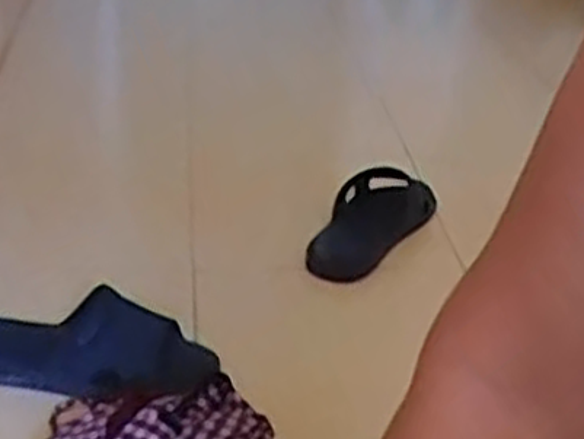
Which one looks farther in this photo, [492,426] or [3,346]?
[3,346]

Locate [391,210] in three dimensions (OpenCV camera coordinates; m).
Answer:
(0.115, -0.010, 1.151)

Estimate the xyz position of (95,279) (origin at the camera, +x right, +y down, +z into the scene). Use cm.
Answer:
(-42.2, 12.8, 214.3)

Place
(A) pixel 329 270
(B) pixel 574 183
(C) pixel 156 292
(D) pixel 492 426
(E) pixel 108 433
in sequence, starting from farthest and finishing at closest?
1. (C) pixel 156 292
2. (A) pixel 329 270
3. (E) pixel 108 433
4. (D) pixel 492 426
5. (B) pixel 574 183

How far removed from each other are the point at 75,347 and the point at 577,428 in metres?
0.561

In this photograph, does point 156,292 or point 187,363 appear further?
point 156,292

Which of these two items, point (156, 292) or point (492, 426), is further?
point (156, 292)

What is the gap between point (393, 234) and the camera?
1.123 meters

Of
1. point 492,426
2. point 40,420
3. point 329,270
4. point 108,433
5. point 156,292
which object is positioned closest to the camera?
point 492,426

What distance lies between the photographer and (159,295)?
2.286 meters

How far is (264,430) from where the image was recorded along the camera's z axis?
764 millimetres

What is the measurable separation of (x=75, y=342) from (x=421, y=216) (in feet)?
1.556

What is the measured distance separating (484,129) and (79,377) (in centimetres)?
172.0

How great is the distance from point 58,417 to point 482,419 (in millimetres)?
543

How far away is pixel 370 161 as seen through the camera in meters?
2.604

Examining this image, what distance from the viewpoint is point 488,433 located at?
376 mm

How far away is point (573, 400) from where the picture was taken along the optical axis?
14.24 inches

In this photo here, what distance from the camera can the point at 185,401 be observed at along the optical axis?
0.754 m

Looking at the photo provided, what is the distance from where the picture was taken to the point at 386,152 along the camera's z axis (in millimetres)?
2630

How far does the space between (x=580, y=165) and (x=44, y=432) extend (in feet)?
2.030

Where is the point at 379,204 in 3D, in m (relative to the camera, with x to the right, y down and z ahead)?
(0.103, -0.017, 1.166)

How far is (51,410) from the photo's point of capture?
0.848 meters

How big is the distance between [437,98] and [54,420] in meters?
1.668
